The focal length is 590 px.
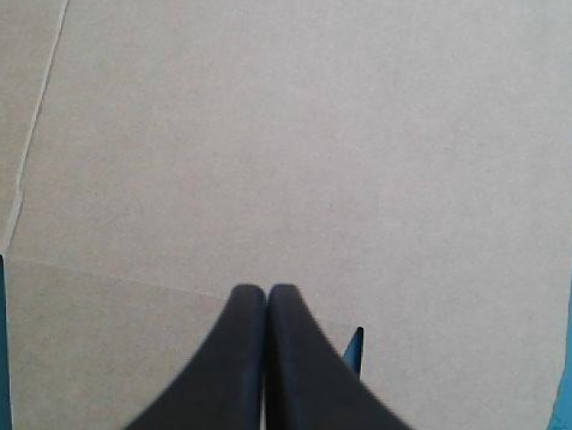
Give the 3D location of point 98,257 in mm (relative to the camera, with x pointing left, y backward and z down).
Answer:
(94, -296, 21)

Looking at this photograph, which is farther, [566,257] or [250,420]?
[566,257]

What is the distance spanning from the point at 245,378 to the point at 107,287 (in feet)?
0.740

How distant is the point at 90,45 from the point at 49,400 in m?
0.179

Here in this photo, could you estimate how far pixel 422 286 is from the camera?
1.001 ft

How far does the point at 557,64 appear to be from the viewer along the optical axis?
31.9 cm

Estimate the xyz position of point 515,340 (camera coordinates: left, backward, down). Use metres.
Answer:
(-0.113, -0.306, 0.061)

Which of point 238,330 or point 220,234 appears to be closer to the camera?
point 238,330

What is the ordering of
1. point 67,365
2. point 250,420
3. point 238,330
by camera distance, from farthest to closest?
1. point 67,365
2. point 238,330
3. point 250,420

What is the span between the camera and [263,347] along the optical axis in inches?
3.90

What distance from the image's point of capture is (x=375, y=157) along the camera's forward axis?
0.309 meters

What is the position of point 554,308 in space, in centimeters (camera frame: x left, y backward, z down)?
(-13.4, -30.9, 4.6)

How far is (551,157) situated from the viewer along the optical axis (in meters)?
0.315

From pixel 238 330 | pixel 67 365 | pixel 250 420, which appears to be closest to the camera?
pixel 250 420

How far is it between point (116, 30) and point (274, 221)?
0.430ft

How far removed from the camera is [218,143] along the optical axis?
30.4 centimetres

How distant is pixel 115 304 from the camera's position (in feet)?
0.966

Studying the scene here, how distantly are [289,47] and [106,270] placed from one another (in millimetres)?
149

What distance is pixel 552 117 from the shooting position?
317 millimetres

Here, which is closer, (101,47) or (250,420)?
(250,420)

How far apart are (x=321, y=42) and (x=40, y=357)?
0.213 metres

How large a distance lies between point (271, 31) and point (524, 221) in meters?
0.164

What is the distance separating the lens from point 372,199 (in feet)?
1.007
